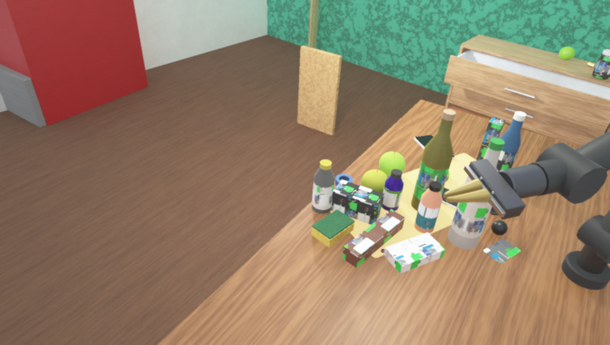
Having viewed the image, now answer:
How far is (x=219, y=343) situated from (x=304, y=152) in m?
2.15

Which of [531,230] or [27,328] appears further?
[27,328]

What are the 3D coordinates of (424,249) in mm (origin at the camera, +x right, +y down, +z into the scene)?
(294, 190, 1050)

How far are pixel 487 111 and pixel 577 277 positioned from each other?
1558 millimetres

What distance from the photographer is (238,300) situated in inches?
36.70

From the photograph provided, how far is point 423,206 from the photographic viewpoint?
1100 mm

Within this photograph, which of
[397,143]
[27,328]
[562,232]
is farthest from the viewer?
[27,328]

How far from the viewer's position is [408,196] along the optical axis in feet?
4.16

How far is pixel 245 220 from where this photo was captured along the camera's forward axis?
2.34m

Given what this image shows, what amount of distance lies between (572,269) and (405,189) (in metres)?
0.47

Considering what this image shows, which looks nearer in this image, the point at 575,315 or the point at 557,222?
the point at 575,315

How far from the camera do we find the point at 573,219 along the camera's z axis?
1.22m

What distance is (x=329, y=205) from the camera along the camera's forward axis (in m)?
1.18

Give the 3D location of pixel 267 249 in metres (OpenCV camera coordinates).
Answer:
(-0.094, 0.191, 1.064)

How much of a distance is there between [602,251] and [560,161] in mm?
363

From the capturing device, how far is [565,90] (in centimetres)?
195.3

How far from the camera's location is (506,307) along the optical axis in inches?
37.53
